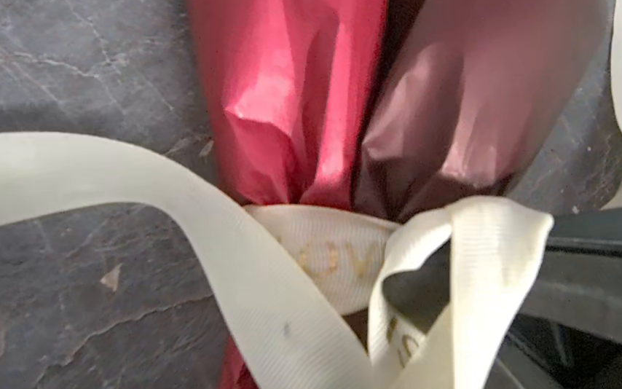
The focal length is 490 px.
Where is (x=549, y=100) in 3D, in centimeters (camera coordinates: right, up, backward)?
(6.4, 2.3, -12.1)

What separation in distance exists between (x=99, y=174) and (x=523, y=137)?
11.3 centimetres

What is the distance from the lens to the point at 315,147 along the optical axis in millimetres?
122

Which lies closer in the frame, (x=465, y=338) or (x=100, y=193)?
(x=465, y=338)

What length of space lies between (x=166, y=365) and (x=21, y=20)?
0.316 ft

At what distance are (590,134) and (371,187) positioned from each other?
15.9cm

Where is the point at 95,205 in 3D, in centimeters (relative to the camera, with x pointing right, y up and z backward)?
(-5.7, -0.2, -14.2)

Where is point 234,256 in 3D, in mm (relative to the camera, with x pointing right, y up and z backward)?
(-18, -14, -125)

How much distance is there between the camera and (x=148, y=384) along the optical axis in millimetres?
142

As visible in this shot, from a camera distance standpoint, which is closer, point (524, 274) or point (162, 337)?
point (524, 274)

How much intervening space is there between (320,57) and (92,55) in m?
0.070

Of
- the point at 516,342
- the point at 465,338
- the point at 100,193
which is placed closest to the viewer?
the point at 465,338

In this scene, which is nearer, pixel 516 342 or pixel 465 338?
pixel 465 338

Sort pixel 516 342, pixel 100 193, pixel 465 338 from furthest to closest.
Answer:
pixel 100 193
pixel 516 342
pixel 465 338

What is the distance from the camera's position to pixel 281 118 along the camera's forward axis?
0.122 m

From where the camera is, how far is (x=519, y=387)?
111 mm

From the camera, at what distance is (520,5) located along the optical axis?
115mm

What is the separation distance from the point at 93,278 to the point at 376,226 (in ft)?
0.253

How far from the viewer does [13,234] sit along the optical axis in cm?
13.5

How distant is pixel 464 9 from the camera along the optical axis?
114 millimetres

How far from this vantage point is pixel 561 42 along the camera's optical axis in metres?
0.119

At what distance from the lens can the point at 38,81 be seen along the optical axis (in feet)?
0.461
